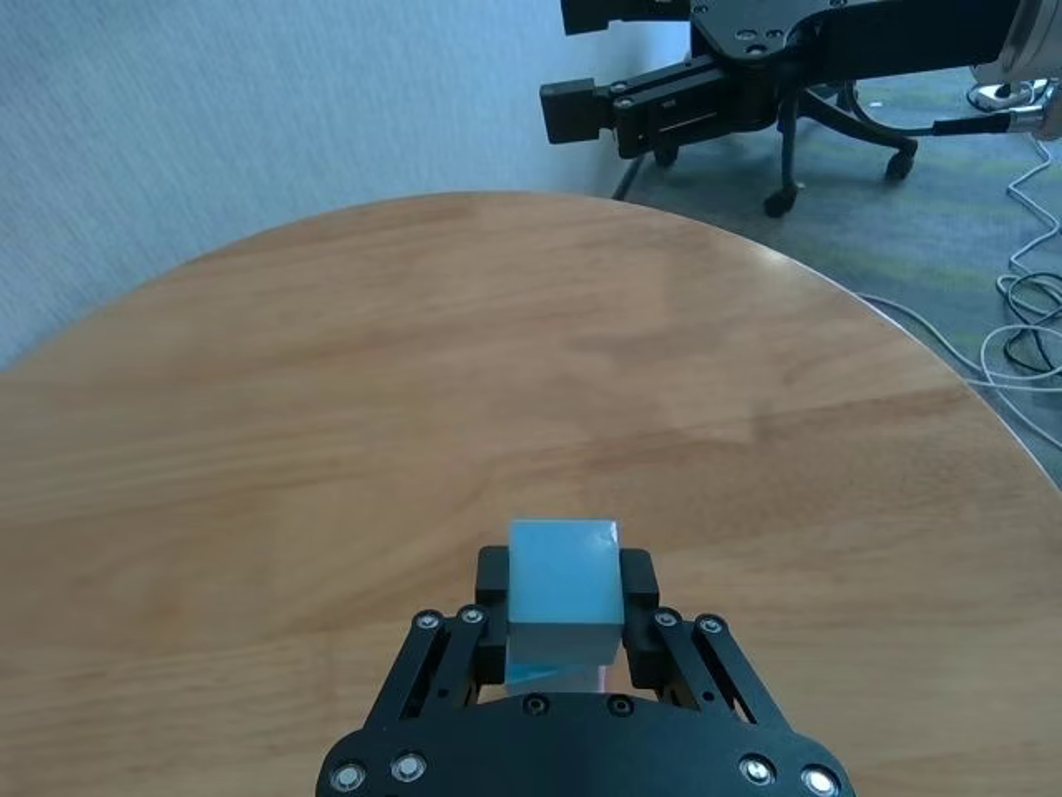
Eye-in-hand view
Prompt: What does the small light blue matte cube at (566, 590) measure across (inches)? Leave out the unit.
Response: 1.1

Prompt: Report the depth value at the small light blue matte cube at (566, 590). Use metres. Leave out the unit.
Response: 0.166

